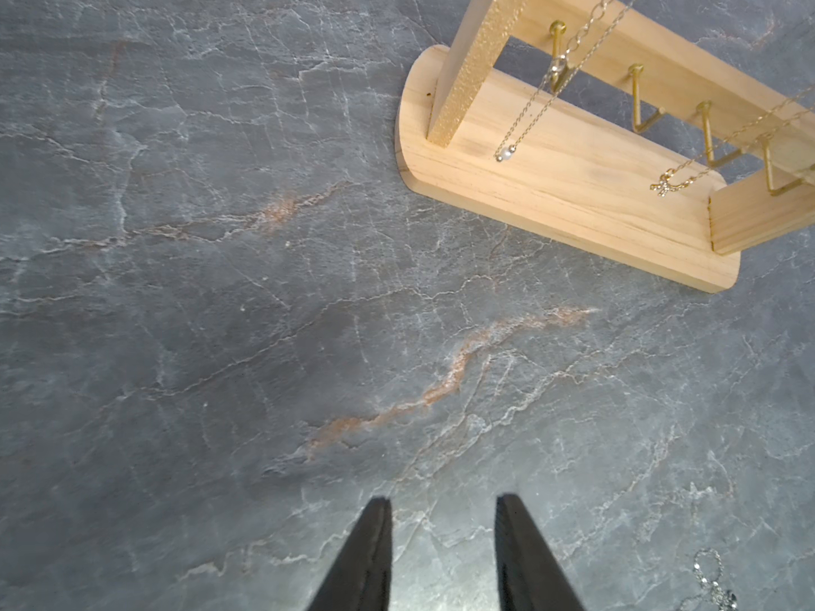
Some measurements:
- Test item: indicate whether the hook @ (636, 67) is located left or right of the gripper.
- Going by the photo, right.
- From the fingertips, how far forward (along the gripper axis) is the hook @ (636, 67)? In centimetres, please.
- 12.4 centimetres or so.
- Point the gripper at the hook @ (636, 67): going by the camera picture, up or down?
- Shift up, then it points at the hook @ (636, 67).
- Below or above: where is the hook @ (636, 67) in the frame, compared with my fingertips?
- In the frame, the hook @ (636, 67) is above the fingertips.
